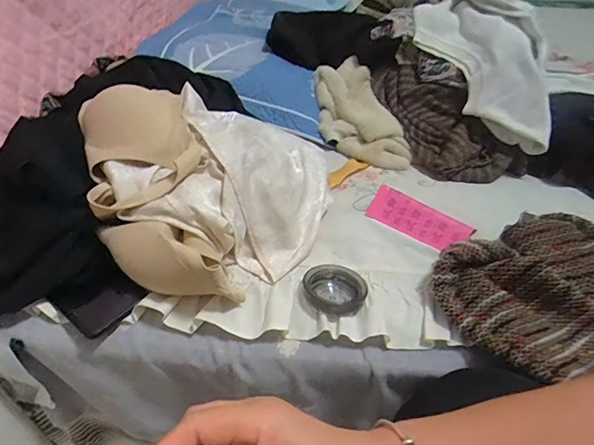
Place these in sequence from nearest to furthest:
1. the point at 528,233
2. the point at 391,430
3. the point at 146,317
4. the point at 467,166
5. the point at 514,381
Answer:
the point at 391,430, the point at 514,381, the point at 146,317, the point at 528,233, the point at 467,166

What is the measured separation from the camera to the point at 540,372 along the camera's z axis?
1.310 feet

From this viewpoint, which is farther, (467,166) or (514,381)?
(467,166)

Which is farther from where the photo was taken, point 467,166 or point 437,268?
point 467,166

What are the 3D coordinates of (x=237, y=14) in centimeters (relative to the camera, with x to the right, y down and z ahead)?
(-15.6, -55.0, 111.0)

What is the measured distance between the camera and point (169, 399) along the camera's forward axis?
1.633 ft

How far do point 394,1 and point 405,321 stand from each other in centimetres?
119.5

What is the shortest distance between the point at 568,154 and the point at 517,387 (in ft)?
1.684

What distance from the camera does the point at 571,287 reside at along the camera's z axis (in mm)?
483

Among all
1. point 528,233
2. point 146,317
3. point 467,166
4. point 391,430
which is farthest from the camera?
point 467,166

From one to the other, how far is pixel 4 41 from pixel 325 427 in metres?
0.659

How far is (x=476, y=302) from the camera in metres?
0.462

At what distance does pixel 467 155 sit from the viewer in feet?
2.465

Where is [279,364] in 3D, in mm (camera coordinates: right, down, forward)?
(-18, 154, 455)

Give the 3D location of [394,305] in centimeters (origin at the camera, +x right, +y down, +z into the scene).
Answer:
(11.4, 9.6, 48.9)

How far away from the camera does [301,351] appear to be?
1.493 feet

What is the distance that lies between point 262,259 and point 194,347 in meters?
0.136

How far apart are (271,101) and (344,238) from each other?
13.44 inches

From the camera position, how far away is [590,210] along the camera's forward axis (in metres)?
0.739

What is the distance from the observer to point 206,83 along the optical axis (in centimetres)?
74.7

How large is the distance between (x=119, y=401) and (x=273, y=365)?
7.82 inches

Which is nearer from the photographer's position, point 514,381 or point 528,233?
point 514,381

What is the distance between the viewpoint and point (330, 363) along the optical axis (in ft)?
1.481
